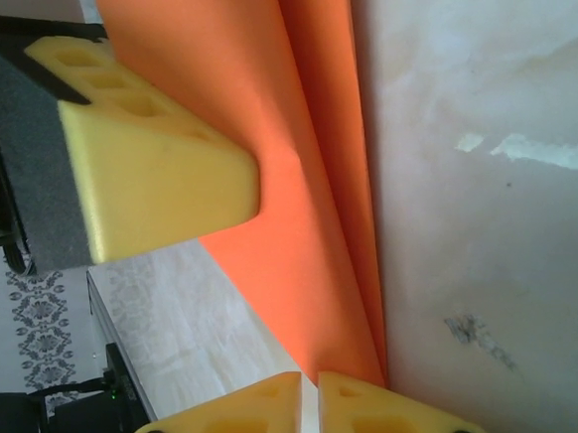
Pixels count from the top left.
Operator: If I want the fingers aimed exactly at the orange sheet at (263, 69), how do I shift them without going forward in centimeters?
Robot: left by 0.9, up by 7.0
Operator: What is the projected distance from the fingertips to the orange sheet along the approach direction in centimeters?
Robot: 1.4
